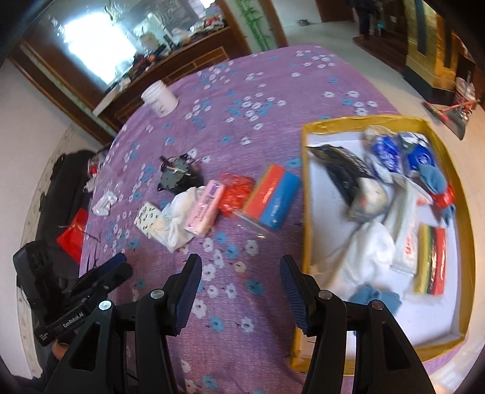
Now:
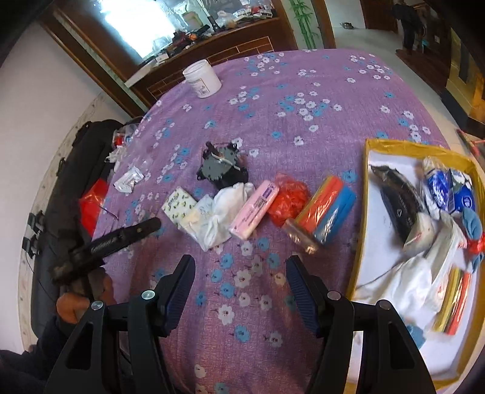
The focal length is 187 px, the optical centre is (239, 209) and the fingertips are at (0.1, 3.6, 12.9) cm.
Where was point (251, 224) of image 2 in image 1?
[203, 220]
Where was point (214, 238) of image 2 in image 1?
[176, 239]
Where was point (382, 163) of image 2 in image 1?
[323, 143]
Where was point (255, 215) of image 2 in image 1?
[205, 212]
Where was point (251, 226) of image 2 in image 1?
[203, 222]
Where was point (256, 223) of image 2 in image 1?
[209, 219]
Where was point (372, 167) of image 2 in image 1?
[310, 149]
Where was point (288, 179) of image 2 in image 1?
[232, 175]
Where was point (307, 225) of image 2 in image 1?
[254, 212]
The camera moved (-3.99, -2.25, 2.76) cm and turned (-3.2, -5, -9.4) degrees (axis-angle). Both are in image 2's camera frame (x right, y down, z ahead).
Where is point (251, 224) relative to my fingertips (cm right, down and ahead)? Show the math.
Same point in image 1: (203, 220)
Lens distortion: small
With the camera's turn undone = (203, 220) rotated by (3.2, 5, 9.4) degrees = (219, 205)
Shift in x = 219 - 251 = -32 px
Pixels from centre = 219 - 239 = -20 px
Depth = (focal length * move right - pixels from centre * move ahead) / shift = (187 * (-3.99) - (-20) * 2.76) / (-32) = (-746.13 - (-55.2)) / (-32) = -690.93 / (-32) = 21.6 cm
Right of the camera = (x - centre x) * depth / focal length = (251 - 239) * 21.6 / 187 = 1.4 cm
Down from the camera = (y - centre y) * depth / focal length = (224 - 209) * 21.6 / 187 = 1.7 cm
Offset = (right, down, depth) - fingertips = (1.4, 1.7, 21.6) - (0.1, 3.6, 12.9) = (1.3, -1.9, 8.7) cm
If I closed now, would that point be between the fingertips? no
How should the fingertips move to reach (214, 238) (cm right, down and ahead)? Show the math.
Same point in image 1: (176, 239)
Lens distortion: too large to triangulate
Estimated depth: about 23.5 cm
Right of the camera = (x - centre x) * depth / focal length = (214 - 239) * 23.5 / 187 = -3.1 cm
Down from the camera = (y - centre y) * depth / focal length = (238 - 209) * 23.5 / 187 = 3.6 cm
Offset = (right, down, depth) - fingertips = (-3.1, 3.6, 23.5) - (0.1, 3.6, 12.9) = (-3.2, 0.0, 10.6) cm
If I closed now, would that point be between the fingertips? no
